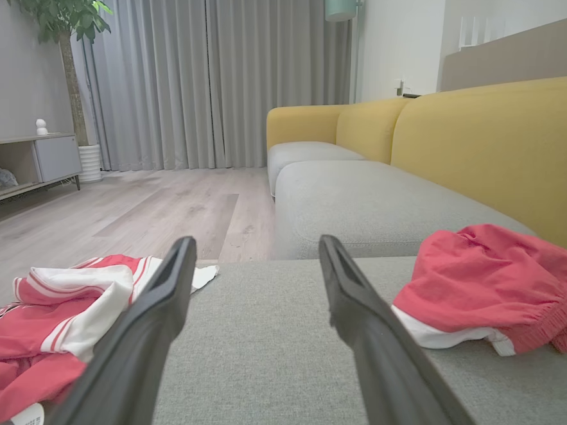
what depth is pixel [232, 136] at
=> 3.7m
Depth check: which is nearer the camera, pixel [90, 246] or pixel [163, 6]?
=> Pixel [90, 246]
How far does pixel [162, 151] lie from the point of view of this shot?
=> 3.7m
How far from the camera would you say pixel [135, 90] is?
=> 3.5m
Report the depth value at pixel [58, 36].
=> 2.7m
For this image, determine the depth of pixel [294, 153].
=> 2.1m
